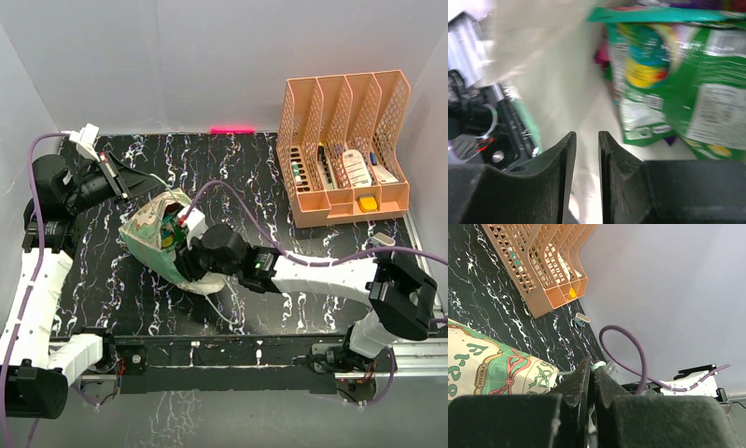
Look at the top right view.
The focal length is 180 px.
Which object lies further away from the lens, the spot at pixel (652, 39) or the spot at pixel (589, 196)?
(A) the spot at pixel (589, 196)
(B) the spot at pixel (652, 39)
A

Give the depth of the spot at pixel (463, 93) relative to the camera.
(A) 16.5 cm
(B) 26.9 cm
B

Any idea how far the green snack packet at (666, 84) is from the spot at pixel (491, 22)?
(A) 18.0 cm
(B) 28.5 cm
(C) 71.8 cm
(D) 45.2 cm
D

Compute the depth of the spot at pixel (712, 141) in camera coordinates.
(A) 22.2 cm
(B) 15.4 cm
(C) 32.0 cm
(D) 46.2 cm
B

Please report the distance between the lens and the green snack packet at (666, 84).
(A) 7.1 cm
(B) 15.2 cm
(C) 32.4 cm
B

At what distance from the camera does the spot at pixel (491, 22) appear?
(A) 24.8 cm
(B) 42.6 cm
(C) 73.3 cm
B

Along the viewing direction, how far away is the spot at pixel (487, 133)?
(A) 32.9 cm
(B) 17.9 cm
(C) 9.7 cm
(D) 5.3 cm
A

